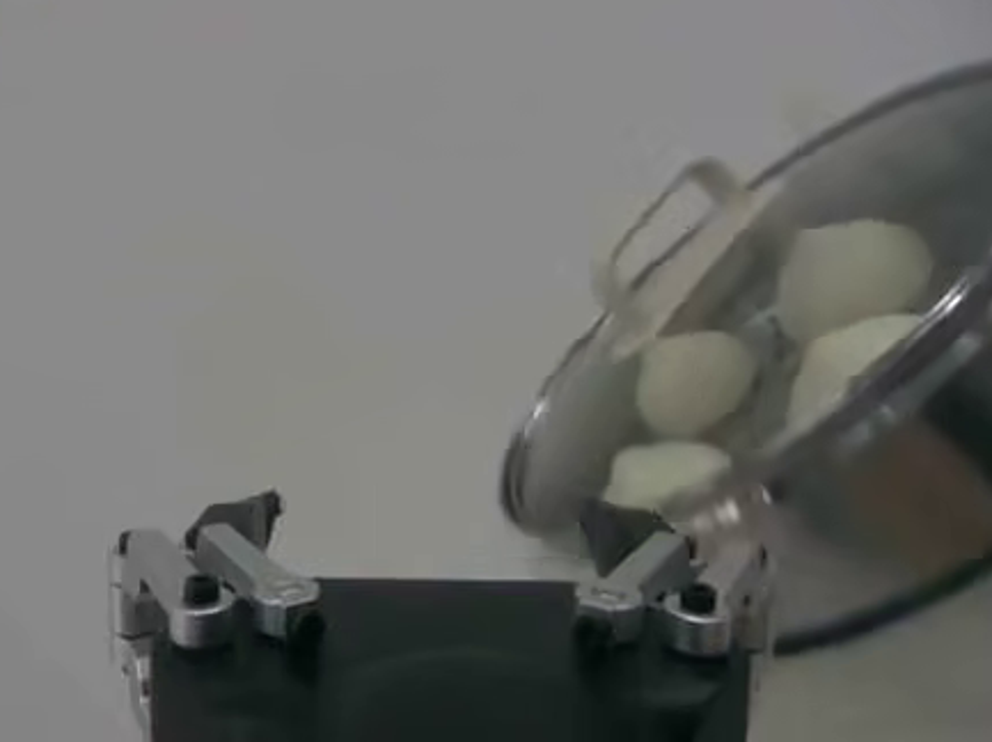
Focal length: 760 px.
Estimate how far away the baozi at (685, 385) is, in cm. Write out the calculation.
Actual size ≈ 6.3 cm
Edges: (638, 385), (750, 385)
Size in the image = 750 - 638 = 112 px
Depth = focal length × actual size / size in the image = 760 × 6.3 / 112 = 42.8 cm
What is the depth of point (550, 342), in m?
0.682
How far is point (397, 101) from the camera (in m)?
0.674
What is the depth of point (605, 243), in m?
0.689
